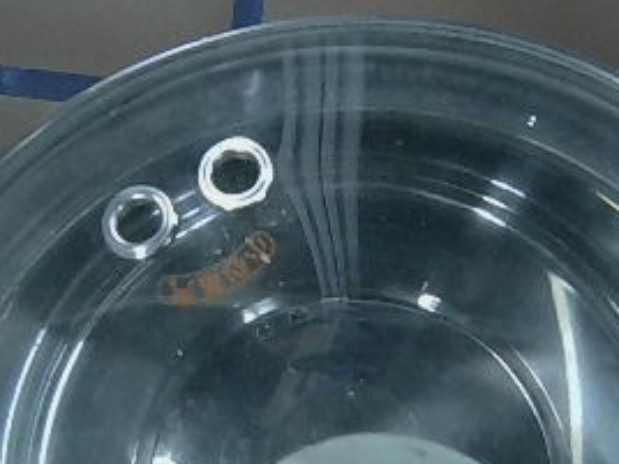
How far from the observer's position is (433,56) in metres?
0.246

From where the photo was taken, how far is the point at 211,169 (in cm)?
25.0

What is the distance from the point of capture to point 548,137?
249mm

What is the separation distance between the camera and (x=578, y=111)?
0.808ft

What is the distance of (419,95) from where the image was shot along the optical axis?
0.818ft

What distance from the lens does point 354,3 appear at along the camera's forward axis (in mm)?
381

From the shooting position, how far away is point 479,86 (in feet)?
0.813

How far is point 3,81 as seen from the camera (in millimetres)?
380

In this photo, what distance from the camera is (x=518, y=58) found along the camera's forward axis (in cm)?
24.4
